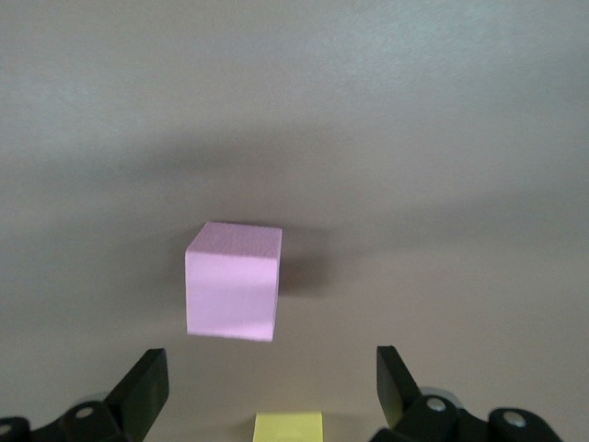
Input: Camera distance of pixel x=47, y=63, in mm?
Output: 240 mm
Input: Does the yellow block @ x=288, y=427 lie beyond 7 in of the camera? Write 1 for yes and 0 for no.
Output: 1
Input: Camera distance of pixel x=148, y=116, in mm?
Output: 251 mm
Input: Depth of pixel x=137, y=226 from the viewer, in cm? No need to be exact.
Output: 28 cm
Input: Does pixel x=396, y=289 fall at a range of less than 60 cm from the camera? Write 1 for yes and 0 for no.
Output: 1
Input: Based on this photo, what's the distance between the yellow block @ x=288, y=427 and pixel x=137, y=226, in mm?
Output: 227 mm
